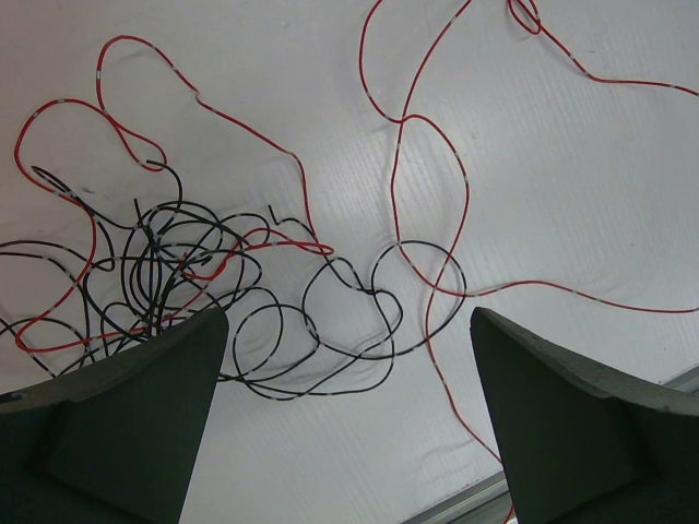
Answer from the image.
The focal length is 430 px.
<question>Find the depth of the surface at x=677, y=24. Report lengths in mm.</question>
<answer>248 mm from the camera.</answer>
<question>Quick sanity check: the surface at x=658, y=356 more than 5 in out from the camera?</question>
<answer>Yes</answer>
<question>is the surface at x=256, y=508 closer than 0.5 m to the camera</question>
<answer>Yes</answer>
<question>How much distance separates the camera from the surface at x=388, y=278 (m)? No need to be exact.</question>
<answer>About 0.25 m from the camera.</answer>
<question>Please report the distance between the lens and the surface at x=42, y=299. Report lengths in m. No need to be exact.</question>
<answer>The depth is 0.23 m.</answer>
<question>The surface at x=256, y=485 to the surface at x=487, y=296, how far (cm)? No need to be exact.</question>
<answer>Roughly 18 cm in a straight line.</answer>
